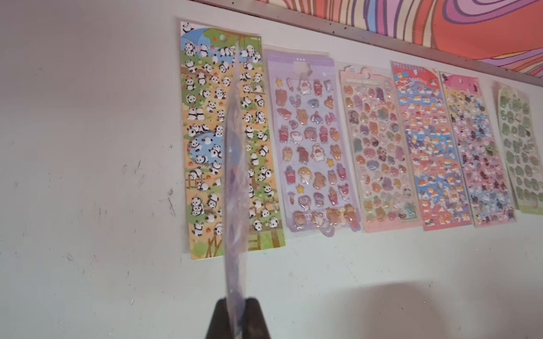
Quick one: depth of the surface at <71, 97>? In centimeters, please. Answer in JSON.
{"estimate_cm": 22.9}

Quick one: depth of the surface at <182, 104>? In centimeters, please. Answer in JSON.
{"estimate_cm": 27.6}

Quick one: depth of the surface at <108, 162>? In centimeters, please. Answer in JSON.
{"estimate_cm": 23.7}

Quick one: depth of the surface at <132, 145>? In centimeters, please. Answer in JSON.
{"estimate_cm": 24.8}

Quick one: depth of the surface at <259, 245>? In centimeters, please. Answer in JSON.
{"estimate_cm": 28.7}

